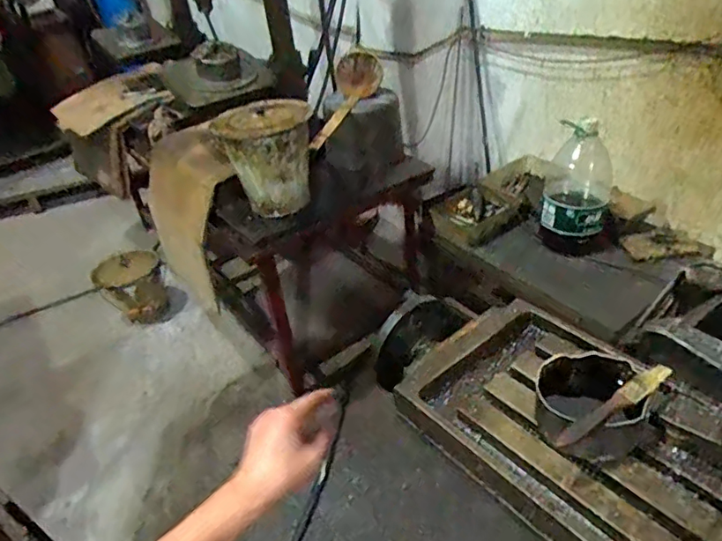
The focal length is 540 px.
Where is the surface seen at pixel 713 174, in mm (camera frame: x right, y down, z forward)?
(1024, -280, 1560)

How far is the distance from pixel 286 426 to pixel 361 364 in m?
1.272

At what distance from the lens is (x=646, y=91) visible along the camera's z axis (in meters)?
1.617

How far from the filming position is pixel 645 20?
152.5 centimetres

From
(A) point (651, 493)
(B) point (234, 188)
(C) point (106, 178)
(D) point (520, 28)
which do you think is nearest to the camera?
(A) point (651, 493)

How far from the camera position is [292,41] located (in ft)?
5.765

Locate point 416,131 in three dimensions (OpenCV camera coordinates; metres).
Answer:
(0.225, -0.561, 2.189)

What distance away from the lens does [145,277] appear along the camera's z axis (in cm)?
217.8

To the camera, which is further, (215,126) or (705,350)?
(215,126)

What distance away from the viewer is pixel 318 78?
2.353 meters

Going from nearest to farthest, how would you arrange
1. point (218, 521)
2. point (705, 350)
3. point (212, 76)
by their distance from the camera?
1. point (218, 521)
2. point (705, 350)
3. point (212, 76)

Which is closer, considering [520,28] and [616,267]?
[616,267]

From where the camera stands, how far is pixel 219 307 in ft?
7.125

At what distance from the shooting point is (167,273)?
2225 mm

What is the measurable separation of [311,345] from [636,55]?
1.428m

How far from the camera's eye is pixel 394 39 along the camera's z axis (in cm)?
202.9

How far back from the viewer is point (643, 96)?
1.632 metres

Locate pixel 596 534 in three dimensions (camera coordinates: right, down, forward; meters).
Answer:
(0.222, 0.249, 0.504)

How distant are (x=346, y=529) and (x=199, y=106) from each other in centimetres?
121.2

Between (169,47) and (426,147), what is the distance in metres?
1.067

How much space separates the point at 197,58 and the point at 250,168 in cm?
32.4

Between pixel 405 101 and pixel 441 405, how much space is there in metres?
1.681

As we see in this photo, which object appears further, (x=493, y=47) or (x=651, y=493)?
(x=493, y=47)
